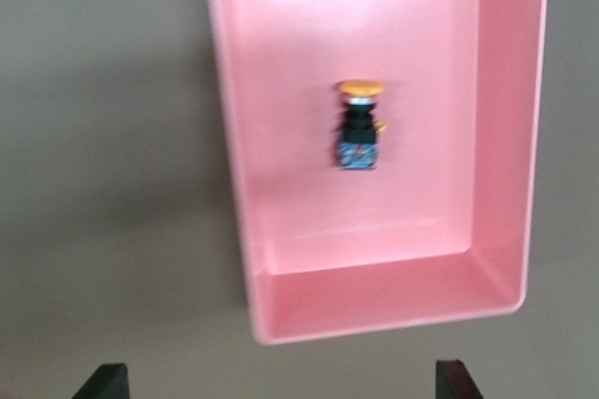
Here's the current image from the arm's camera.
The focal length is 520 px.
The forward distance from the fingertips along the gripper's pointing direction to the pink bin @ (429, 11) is 32.5 cm.
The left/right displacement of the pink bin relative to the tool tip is 11.4 cm right.
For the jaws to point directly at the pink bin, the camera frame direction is up.
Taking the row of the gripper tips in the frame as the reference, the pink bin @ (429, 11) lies above it.
